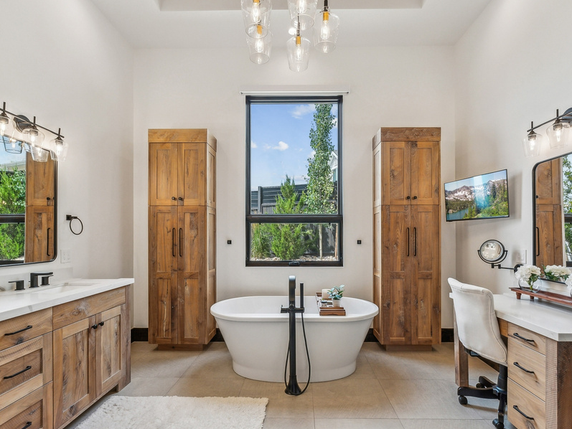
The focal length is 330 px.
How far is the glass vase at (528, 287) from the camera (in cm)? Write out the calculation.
Edges: (518, 284), (541, 284)
Real span ≈ 18.4 cm
Span in pixels = 541 - 518 = 23 px
Depth = focal length × real span / span in pixels = 330 × 18.4 / 23 = 264.0 cm
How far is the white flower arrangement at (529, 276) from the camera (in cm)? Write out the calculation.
Edges: (518, 268), (538, 279)
Real span ≈ 17.0 cm
Span in pixels = √((538 - 518)² + (279 - 268)²) = 23 px
Depth = focal length × real span / span in pixels = 330 × 17.0 / 23 = 243.9 cm
